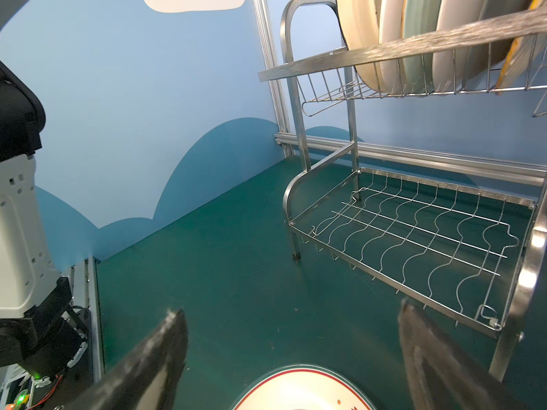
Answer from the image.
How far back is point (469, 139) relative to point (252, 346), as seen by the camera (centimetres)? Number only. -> 9.8
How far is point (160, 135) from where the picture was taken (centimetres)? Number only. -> 67.8
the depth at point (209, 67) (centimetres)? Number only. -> 70.0
